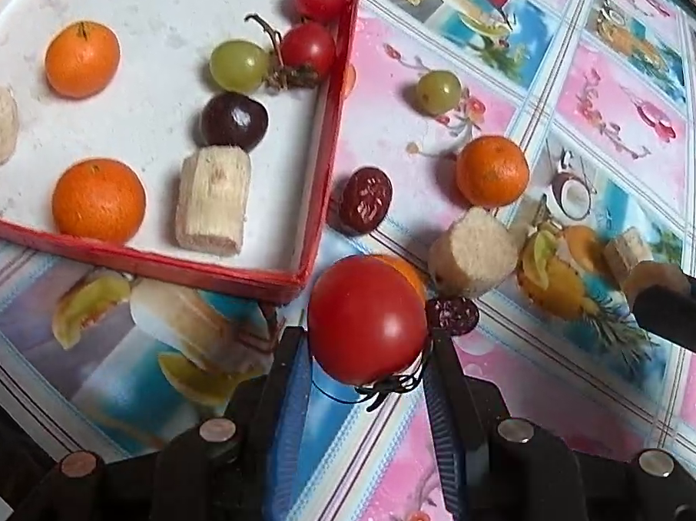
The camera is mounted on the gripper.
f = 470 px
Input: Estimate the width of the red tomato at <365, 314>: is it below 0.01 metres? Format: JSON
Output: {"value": false}
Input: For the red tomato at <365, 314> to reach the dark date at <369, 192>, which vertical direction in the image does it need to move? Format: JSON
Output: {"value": "up"}
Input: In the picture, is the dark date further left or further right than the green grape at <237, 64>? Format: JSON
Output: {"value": "right"}
